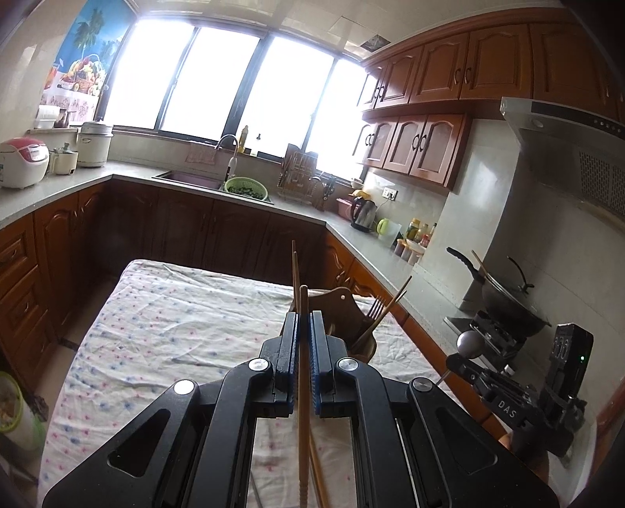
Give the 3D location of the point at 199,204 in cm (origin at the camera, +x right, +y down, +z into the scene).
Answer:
(-65.7, -29.0, 128.8)

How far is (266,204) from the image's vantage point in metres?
1.43

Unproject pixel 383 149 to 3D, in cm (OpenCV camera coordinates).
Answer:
(51.6, -74.9, 157.7)

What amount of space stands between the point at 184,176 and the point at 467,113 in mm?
1842

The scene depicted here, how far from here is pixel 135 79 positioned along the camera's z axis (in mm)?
1289

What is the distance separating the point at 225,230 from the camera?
1.40 meters

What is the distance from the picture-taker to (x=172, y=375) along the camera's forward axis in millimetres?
298

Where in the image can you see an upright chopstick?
(303, 391)

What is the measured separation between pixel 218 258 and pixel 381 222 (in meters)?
1.05

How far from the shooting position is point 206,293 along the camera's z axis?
0.53 metres

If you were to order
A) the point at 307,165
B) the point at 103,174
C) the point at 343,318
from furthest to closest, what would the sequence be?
the point at 307,165
the point at 103,174
the point at 343,318

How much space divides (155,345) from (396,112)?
5.784ft

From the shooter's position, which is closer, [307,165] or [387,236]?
[387,236]

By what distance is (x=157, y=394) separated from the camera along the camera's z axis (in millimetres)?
255

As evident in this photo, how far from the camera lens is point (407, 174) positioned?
129.9cm

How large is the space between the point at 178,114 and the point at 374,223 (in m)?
1.93

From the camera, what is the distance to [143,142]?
1.46 metres

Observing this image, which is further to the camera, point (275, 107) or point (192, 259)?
point (275, 107)
